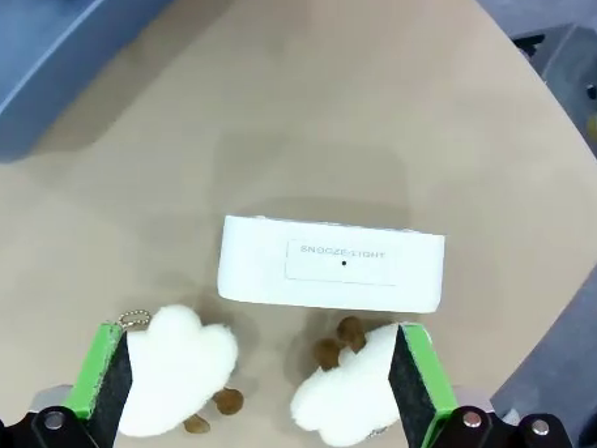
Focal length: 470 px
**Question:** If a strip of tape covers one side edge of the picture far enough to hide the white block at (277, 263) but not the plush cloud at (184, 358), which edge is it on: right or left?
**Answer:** right

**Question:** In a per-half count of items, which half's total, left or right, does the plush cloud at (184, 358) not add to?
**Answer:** right

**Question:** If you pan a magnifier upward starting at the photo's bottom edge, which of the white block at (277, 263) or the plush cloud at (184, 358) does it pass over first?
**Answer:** the plush cloud

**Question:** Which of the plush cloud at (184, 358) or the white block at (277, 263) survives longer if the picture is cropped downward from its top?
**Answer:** the plush cloud

